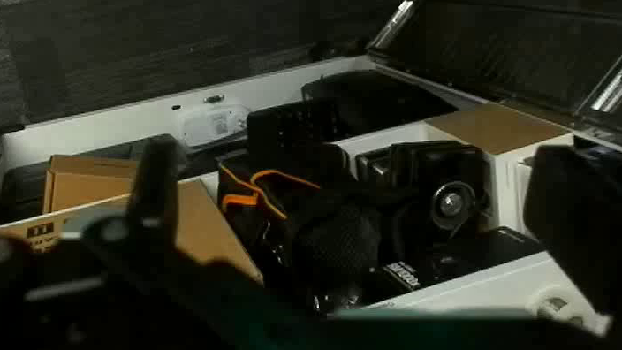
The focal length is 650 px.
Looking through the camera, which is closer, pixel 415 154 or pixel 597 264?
pixel 597 264

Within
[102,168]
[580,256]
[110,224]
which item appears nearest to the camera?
[110,224]

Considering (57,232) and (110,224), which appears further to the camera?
(57,232)

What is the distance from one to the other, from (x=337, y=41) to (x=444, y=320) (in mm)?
1443

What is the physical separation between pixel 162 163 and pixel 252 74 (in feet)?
4.394

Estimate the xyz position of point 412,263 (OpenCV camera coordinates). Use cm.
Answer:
(12.4, 11.0, 83.8)

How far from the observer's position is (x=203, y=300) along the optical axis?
89 millimetres

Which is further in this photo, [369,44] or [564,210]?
[369,44]

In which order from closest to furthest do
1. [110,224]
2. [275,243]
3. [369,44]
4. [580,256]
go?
[110,224]
[580,256]
[275,243]
[369,44]

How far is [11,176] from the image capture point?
113.2 cm

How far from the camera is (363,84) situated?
1252 millimetres

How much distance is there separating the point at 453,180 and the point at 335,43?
27.82 inches

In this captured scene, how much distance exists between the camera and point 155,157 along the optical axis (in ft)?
0.472

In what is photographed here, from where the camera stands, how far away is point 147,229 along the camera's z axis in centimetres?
11.9

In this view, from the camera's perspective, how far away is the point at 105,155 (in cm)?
125.3

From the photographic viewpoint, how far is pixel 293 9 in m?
1.450

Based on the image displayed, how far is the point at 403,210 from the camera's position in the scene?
85.6 centimetres

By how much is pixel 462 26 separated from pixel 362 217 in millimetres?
570

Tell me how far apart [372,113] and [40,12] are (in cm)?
70.6

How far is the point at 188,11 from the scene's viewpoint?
136.7 cm

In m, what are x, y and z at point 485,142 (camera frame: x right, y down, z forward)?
(0.237, -0.046, 0.924)

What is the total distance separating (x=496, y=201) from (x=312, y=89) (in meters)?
0.512

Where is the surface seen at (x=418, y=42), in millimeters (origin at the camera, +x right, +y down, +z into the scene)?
(208, -261, 1294)
